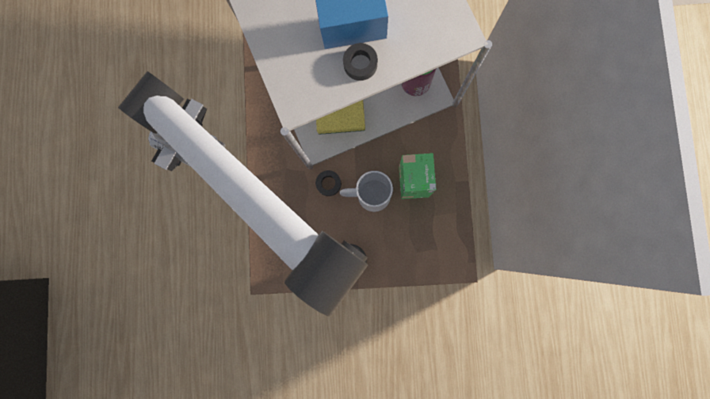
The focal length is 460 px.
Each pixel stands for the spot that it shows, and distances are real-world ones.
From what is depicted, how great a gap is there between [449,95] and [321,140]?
1.016ft

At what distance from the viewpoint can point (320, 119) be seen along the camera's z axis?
1017 mm

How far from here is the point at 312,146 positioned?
1.035 meters

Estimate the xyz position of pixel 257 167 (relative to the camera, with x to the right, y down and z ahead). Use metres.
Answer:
(-0.222, -0.073, 1.043)

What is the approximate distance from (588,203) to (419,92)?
1.416 ft

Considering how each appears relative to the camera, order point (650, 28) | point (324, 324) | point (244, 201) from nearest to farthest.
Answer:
point (244, 201) < point (650, 28) < point (324, 324)

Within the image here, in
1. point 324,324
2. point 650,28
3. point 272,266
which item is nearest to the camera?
point 650,28

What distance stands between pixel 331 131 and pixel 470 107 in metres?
0.985

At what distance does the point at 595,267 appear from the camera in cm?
95.1

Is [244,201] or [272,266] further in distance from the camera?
[272,266]

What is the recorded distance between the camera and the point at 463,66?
1.853 meters

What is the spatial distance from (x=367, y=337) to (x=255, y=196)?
4.559 ft

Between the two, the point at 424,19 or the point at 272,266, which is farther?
the point at 272,266

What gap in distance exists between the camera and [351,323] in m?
1.749

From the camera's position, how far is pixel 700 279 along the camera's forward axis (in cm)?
64.9

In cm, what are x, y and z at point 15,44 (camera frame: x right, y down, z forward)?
(-144.6, -66.0, 194.0)

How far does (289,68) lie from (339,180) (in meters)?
0.323

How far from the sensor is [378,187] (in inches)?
40.27

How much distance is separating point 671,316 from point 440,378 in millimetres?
896

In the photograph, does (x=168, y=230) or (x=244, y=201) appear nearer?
(x=244, y=201)

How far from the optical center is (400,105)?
40.89 inches

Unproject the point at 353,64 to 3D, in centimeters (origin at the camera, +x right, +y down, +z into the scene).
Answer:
(-0.3, -22.1, 74.7)

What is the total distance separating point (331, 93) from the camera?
2.436ft
